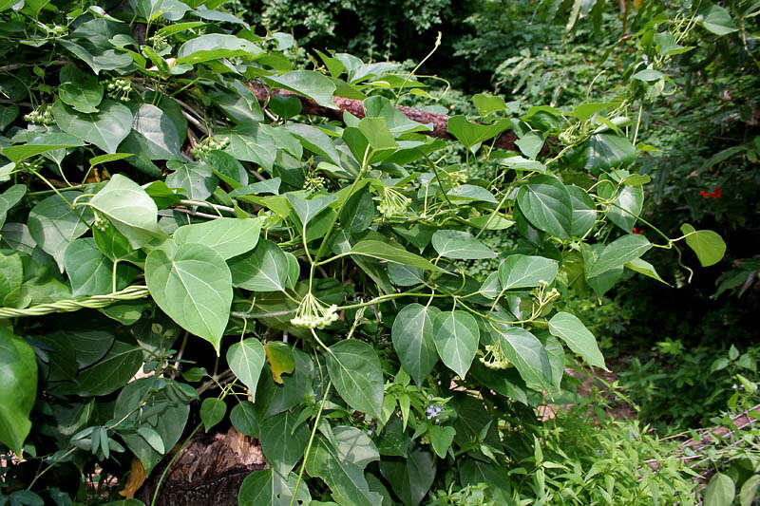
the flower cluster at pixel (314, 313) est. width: 4.6cm
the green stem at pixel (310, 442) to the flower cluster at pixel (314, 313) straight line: 16.8cm
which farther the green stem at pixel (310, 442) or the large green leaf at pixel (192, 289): the green stem
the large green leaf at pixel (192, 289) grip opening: 10.2cm
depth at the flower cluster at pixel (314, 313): 59.3cm
